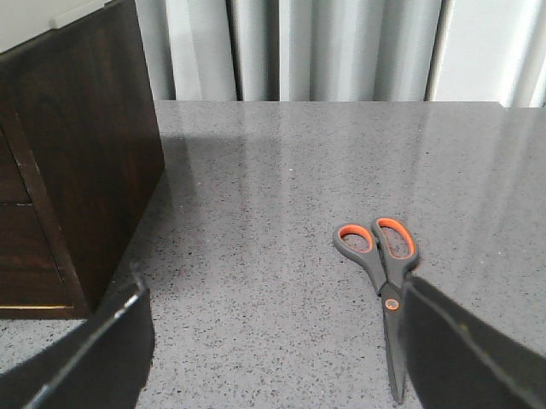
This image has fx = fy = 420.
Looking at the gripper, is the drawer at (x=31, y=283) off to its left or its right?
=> left
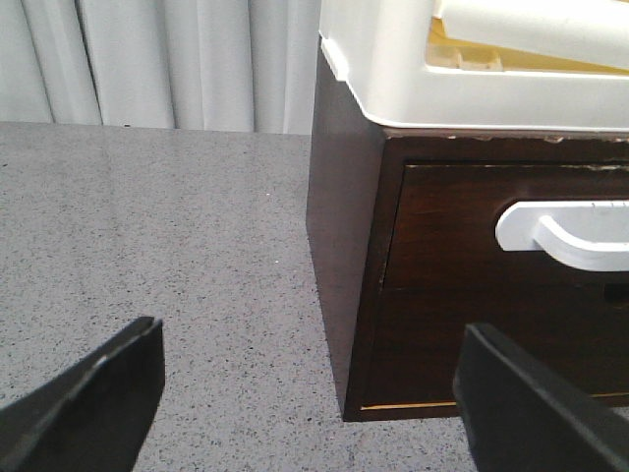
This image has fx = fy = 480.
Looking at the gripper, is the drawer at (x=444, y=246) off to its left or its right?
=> right
